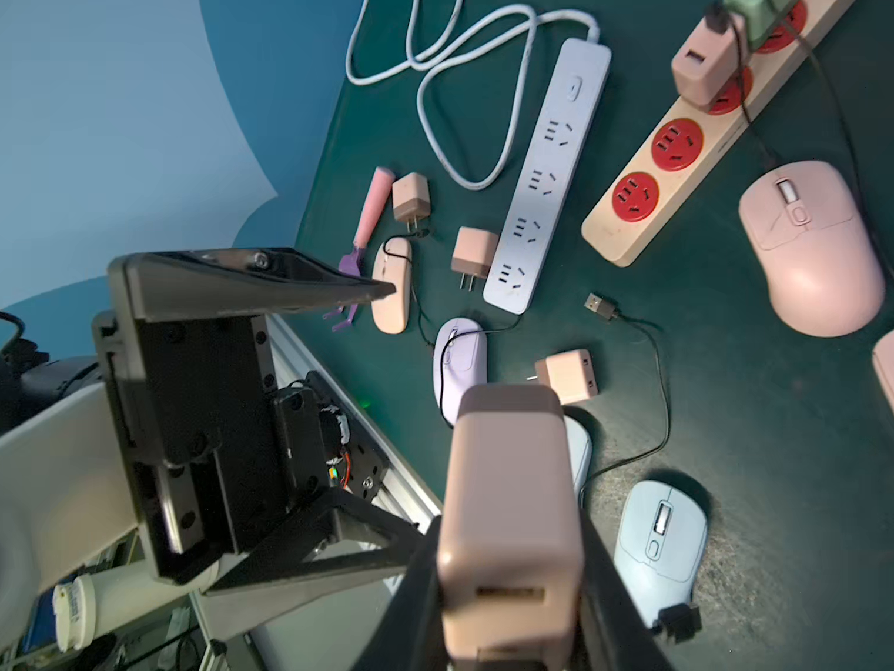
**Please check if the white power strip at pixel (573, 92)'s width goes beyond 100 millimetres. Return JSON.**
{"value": false}

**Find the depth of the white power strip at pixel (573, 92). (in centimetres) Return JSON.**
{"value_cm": 34.5}

